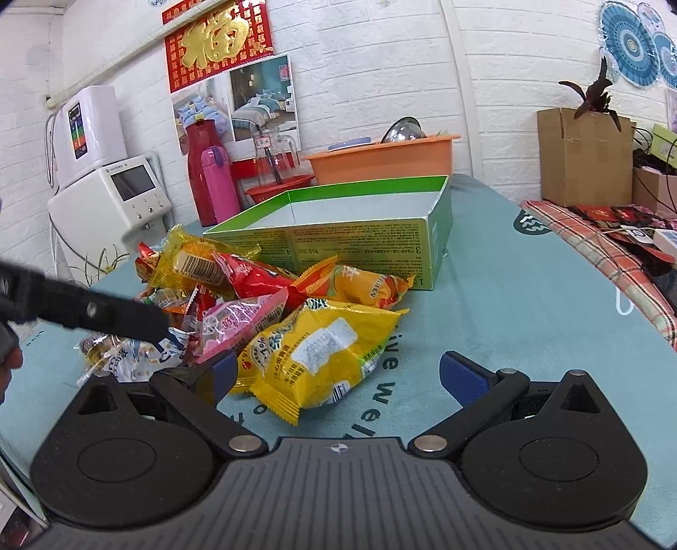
Estimate the distance between the camera and the spot at (462, 120). Use cm. Format: JSON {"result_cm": 71.1}
How much distance separates the camera from the spot at (189, 123) in cm? Format: JSON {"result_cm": 79.2}
What is the distance between the camera and the spot at (180, 276) in cm? Format: JSON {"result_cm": 26.3}
For this image, determine the depth of the spot at (195, 269). Use cm. Format: JSON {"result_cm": 26.5}
Roughly how much farther back than the spot at (522, 317) is the spot at (272, 256) in cm? Format: JSON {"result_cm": 12.2}
What depth would a depth sensor at the camera report for the spot at (83, 250) in cm? Format: JSON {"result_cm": 79.1}
